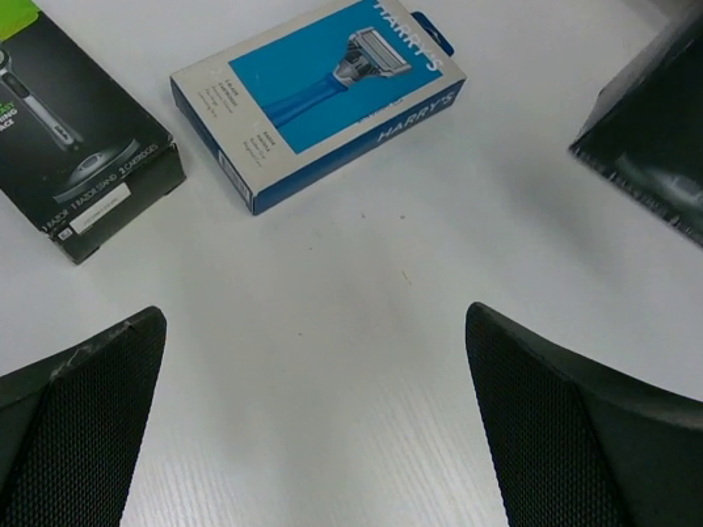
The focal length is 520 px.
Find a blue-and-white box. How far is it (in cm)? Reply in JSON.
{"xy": [286, 105], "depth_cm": 36.1}
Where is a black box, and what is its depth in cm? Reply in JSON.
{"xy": [53, 130], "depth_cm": 31.4}
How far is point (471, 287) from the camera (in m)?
0.366
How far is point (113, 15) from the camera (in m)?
0.414
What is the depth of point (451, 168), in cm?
39.8
